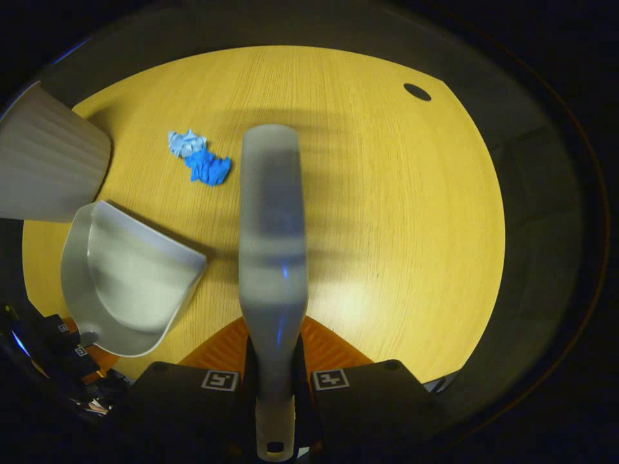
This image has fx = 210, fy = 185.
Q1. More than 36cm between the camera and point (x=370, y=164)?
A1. No

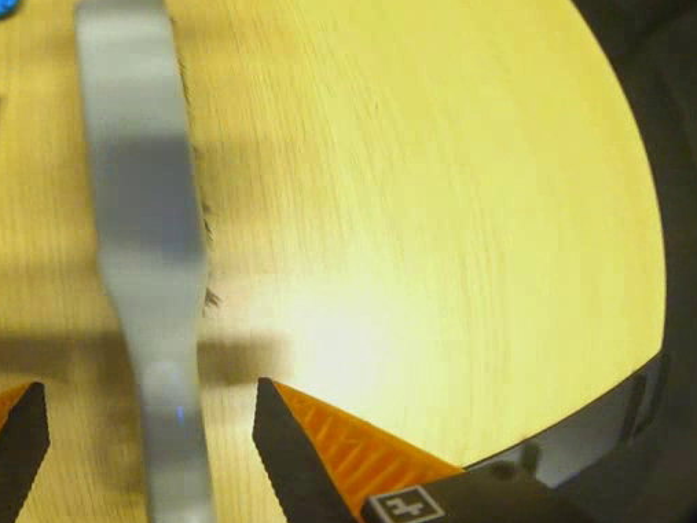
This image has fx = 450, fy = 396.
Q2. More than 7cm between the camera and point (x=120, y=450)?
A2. Yes

